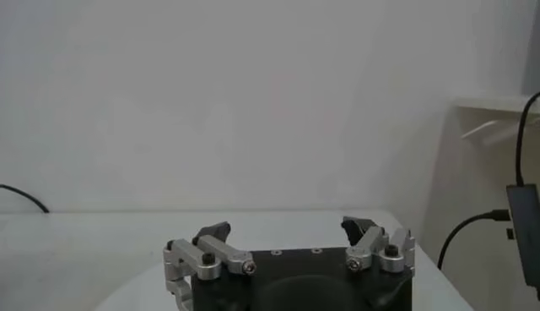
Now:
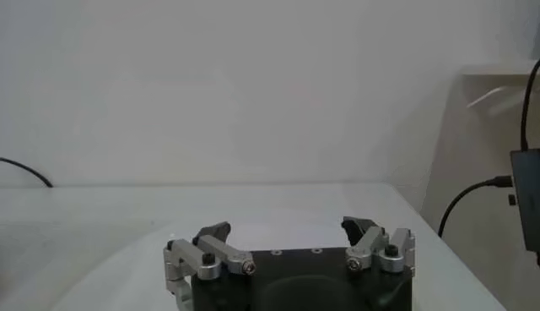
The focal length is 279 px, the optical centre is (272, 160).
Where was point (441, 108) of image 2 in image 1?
[437, 139]
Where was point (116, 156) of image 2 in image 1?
[115, 183]
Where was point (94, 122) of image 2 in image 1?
[95, 149]
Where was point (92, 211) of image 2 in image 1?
[89, 240]
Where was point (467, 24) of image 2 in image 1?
[459, 60]
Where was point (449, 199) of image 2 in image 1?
[448, 228]
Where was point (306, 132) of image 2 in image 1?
[305, 160]
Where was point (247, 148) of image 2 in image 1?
[246, 176]
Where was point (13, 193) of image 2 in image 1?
[9, 220]
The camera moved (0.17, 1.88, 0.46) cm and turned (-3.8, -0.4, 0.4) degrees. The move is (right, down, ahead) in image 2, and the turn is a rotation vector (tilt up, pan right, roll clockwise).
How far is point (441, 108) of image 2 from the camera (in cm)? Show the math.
Same point in image 1: (437, 139)
Lens distortion: small
With the camera's turn undone = (437, 139) rotated by (3.8, 0.4, -0.4) degrees = (441, 119)
Disparity in y = 119 - 108 = 11 px
Pixels from centre = 119 - 160 = -41 px
Depth = (focal length · move down - pixels from centre · move ahead) / disparity = (279 · 1.88 - (-41) · 0.46) / 11 = (524.52 - (-18.86)) / 11 = 543.38 / 11 = 49.4 cm
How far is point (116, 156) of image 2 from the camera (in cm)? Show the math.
Same point in image 1: (115, 183)
Lens distortion: small
With the camera's turn undone = (115, 183) rotated by (3.8, 0.4, -0.4) degrees = (118, 165)
Disparity in y = 165 - 156 = 9 px, too small to triangulate
Depth by eye ≈ 58.1 cm
